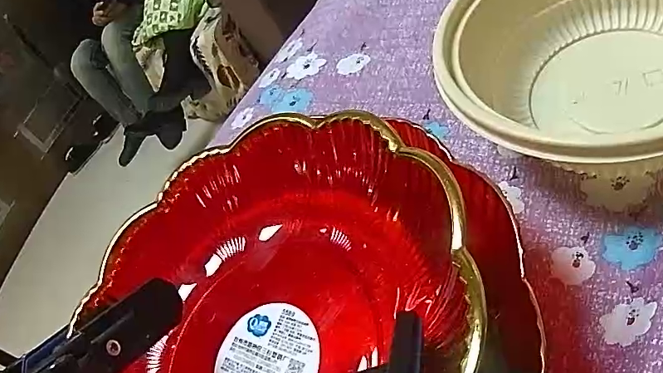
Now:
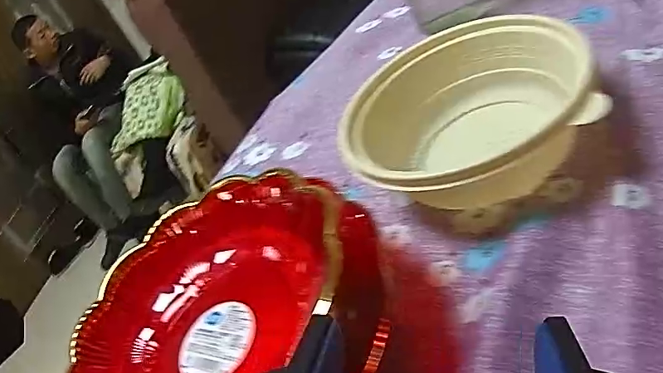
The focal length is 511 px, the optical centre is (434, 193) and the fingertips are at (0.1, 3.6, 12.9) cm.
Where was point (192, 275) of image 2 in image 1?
[229, 247]
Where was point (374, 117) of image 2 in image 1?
[471, 33]
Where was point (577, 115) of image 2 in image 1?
out of view
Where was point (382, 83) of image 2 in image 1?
out of view
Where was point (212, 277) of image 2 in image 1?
[256, 252]
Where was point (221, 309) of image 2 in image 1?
[271, 313]
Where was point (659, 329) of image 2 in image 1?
out of view
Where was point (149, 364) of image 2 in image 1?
out of view
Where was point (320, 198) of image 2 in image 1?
[433, 175]
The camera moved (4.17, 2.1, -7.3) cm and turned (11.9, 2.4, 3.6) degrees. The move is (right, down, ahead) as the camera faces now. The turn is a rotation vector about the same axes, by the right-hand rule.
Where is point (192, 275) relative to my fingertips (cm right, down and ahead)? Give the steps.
Same point in image 1: (229, 247)
Lens distortion: significant, but it mostly cancels in the depth
Corrected for the turn = (229, 247) rotated by (-11.9, -2.4, -3.6) degrees = (200, 375)
Shift in y = 375 - 275 = 100 px
Pixels from centre = 375 - 193 = 182 px
Depth = (focal length * move down - pixels from centre * move ahead) / shift = (511 * 2.1 - 182 * (-7.3)) / 100 = (1073.1 - (-1328.6)) / 100 = 2401.7 / 100 = 24.0 cm
Right of the camera ≈ -12.5 cm
Down from the camera ≈ 4.2 cm
Offset = (right, down, depth) - fingertips = (-12.5, 4.2, 24.0) - (0.1, 3.6, 12.9) = (-12.6, 0.6, 11.1) cm
If I closed now, would that point be between the fingertips? no
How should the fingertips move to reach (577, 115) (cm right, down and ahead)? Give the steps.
Same point in image 1: out of view, so can't triangulate
Depth ≈ 22.2 cm
Right of the camera ≈ 6.4 cm
Down from the camera ≈ -3.5 cm
Offset = (right, down, depth) - fingertips = (6.4, -3.5, 22.2) - (0.1, 3.6, 12.9) = (6.3, -7.1, 9.3) cm
If I closed now, would that point be between the fingertips? no
